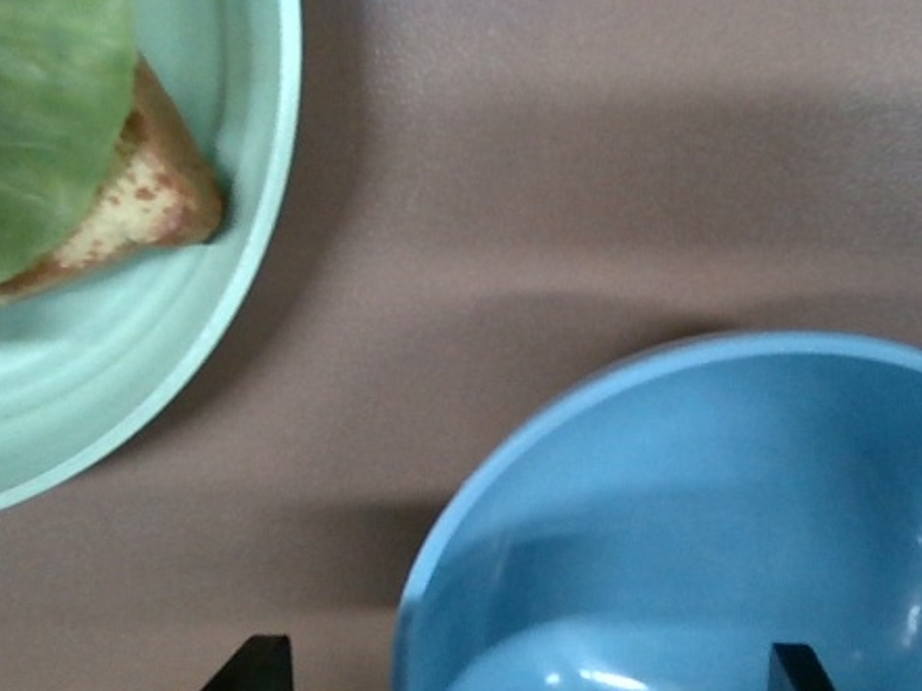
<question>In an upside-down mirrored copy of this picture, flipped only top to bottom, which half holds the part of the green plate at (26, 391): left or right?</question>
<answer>left</answer>
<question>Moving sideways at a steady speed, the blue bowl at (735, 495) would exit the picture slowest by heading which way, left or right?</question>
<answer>left</answer>
